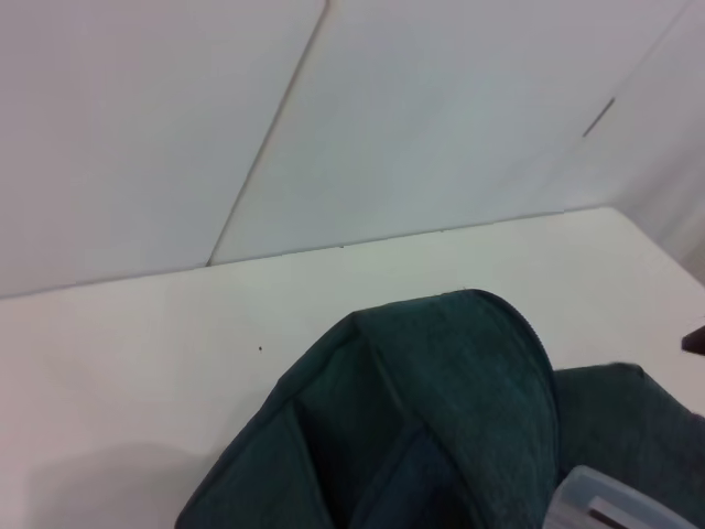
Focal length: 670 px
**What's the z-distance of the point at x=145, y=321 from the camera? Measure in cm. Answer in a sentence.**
The point at x=145, y=321 is at a depth of 36.8 centimeters.

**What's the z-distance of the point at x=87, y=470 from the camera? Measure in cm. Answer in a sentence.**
The point at x=87, y=470 is at a depth of 29.3 centimeters.

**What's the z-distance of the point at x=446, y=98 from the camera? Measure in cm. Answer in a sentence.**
The point at x=446, y=98 is at a depth of 44.1 centimeters.

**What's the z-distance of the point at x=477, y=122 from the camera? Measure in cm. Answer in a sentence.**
The point at x=477, y=122 is at a depth of 49.0 centimeters.

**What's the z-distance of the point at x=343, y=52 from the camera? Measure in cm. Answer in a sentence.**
The point at x=343, y=52 is at a depth of 35.0 centimeters.

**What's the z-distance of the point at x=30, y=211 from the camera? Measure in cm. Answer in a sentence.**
The point at x=30, y=211 is at a depth of 30.5 centimeters.

